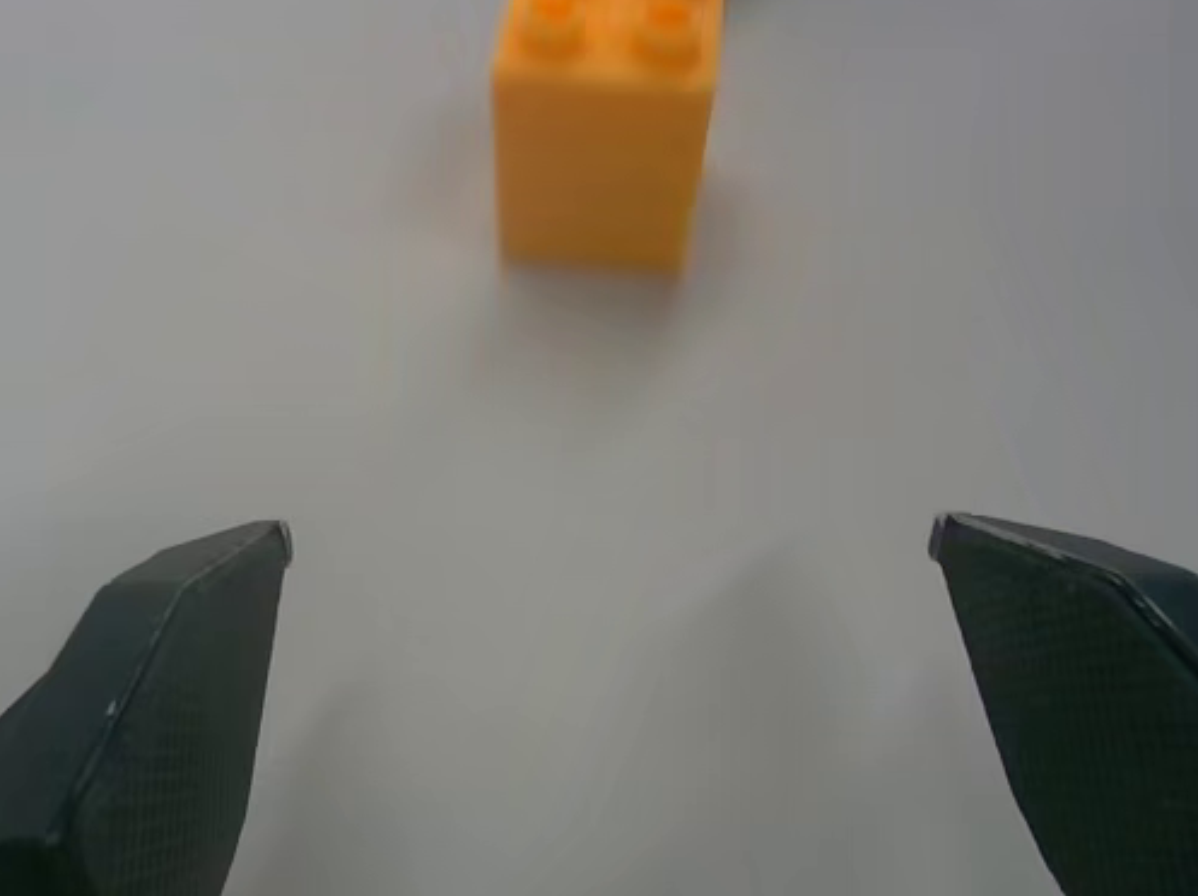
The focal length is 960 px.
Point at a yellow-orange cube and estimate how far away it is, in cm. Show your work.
Position in the image: (608, 56)
Endpoints: (493, 88), (712, 103)
Apparent size = sqrt((712 - 493)^2 + (103 - 88)^2) = 220 px
True size: about 3.1 cm
Distance = focal length * true size / apparent size = 960 * 3.1 / 220 = 13.5 cm
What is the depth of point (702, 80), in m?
0.131
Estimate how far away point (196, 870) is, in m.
0.071
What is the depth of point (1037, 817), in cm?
8.0
